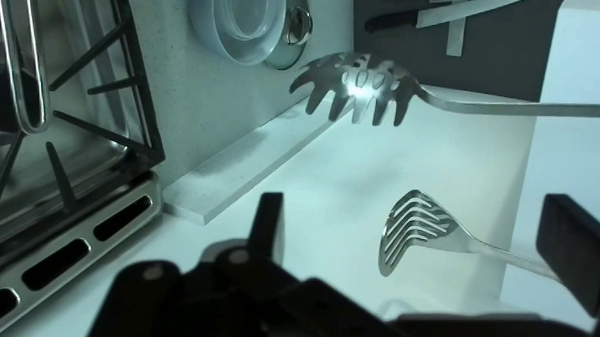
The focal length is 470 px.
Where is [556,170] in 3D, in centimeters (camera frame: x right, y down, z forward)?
(23.8, 0.2, 43.1)

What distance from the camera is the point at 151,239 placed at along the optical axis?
2.148 ft

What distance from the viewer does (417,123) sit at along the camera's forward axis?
3.219 ft

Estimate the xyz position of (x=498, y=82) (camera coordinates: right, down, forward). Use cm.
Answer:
(43.5, -18.9, 102.0)

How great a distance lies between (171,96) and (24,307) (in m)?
0.335

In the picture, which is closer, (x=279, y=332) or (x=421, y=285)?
(x=279, y=332)

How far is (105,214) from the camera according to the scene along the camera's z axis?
579 millimetres

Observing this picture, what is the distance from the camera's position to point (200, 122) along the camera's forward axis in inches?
30.46

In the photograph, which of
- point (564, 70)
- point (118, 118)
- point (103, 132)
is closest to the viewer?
point (564, 70)

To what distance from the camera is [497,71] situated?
1.012m

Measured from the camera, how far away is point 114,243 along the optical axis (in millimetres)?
590

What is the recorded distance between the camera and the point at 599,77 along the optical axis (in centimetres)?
37.6

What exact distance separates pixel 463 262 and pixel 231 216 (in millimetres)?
328

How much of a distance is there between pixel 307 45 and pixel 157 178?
0.487 metres

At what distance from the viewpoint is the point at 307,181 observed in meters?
0.791

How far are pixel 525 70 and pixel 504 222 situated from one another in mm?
467

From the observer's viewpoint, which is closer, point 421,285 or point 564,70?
point 564,70

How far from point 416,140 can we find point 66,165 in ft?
1.973

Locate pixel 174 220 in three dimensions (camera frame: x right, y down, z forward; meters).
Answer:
(-0.179, 0.075, 0.690)

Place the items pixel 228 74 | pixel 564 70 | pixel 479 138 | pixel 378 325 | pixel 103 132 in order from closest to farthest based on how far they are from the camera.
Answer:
1. pixel 378 325
2. pixel 564 70
3. pixel 103 132
4. pixel 228 74
5. pixel 479 138

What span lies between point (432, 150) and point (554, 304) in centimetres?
42.0

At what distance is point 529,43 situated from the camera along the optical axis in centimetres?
96.0
